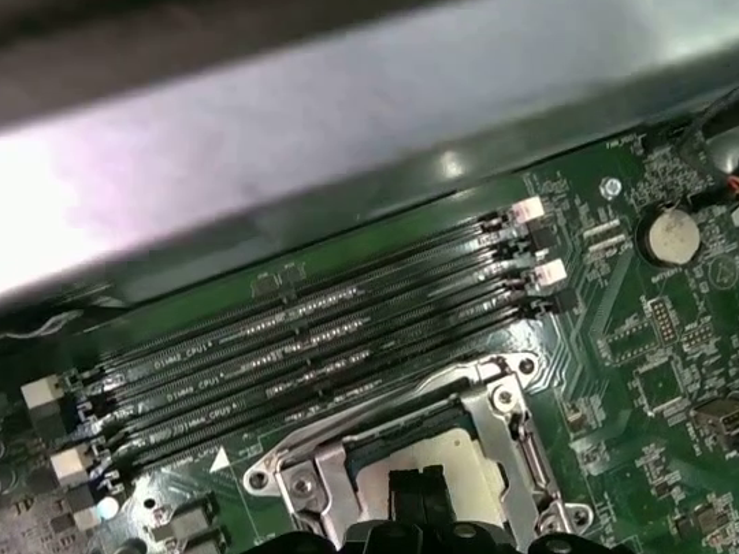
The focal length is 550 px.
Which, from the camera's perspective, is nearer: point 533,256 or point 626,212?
point 533,256

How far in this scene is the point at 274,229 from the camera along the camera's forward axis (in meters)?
0.135

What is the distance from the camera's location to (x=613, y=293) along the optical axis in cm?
18.8

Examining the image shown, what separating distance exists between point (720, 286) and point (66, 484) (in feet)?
0.728

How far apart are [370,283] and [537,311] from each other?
5.4cm

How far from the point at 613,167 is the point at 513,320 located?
0.067 m

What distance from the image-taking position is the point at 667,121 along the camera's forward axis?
0.190 meters

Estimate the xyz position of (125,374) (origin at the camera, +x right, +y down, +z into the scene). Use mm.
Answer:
(-73, 29, 163)

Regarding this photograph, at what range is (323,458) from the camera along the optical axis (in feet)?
0.547

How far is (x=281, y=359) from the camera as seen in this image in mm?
170

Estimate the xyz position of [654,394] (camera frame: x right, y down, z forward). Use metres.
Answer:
(0.102, 0.042, 0.189)

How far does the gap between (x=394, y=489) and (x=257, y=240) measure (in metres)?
0.074

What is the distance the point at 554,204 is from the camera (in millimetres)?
186

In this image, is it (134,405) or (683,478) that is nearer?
(134,405)

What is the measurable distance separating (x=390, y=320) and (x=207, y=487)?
0.076 metres

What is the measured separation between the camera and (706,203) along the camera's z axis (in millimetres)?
190

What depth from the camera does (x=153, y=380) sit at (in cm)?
16.4

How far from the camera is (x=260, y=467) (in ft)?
0.552

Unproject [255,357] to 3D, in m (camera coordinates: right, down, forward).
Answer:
(-0.035, 0.025, 0.169)

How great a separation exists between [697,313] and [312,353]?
0.457 ft

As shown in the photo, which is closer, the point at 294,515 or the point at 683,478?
the point at 294,515
